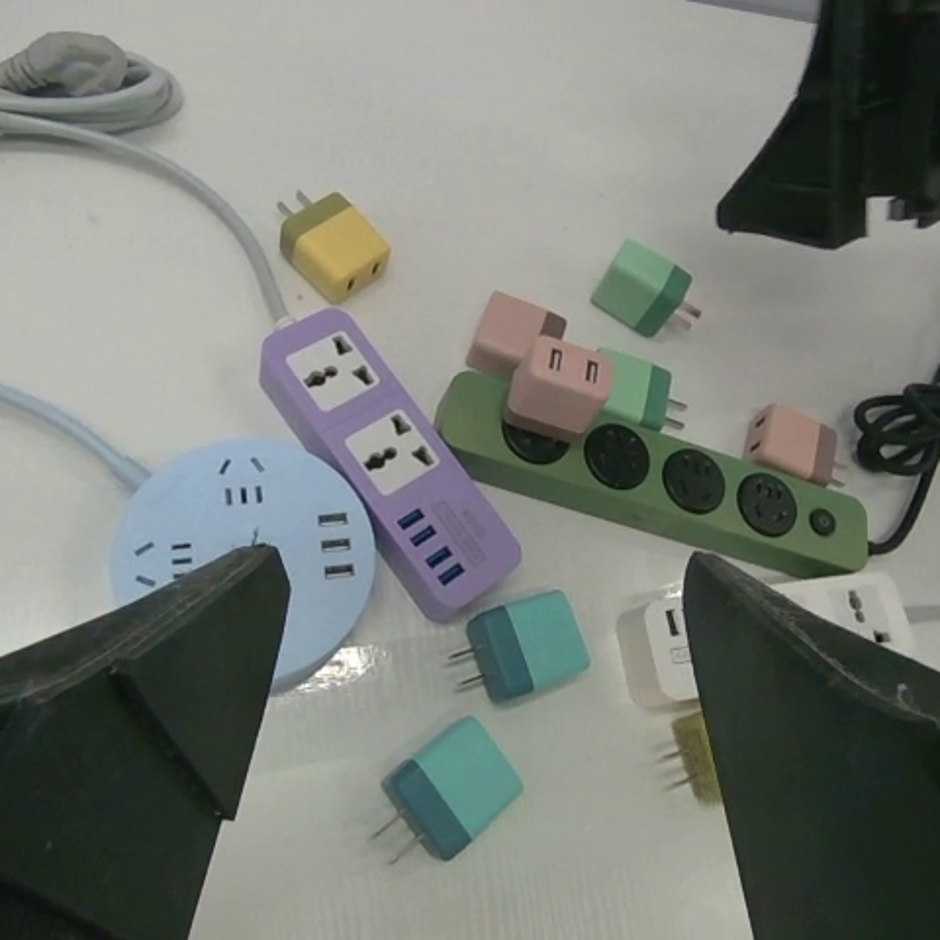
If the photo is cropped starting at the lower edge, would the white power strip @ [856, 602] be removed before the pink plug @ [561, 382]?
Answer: Yes
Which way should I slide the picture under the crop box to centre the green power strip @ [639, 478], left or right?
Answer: Left
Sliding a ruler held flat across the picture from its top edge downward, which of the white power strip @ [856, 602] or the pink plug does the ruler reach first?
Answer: The pink plug
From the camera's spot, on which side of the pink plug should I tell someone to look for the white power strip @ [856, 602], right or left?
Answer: Right
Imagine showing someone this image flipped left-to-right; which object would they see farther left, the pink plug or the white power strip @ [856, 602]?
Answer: The white power strip
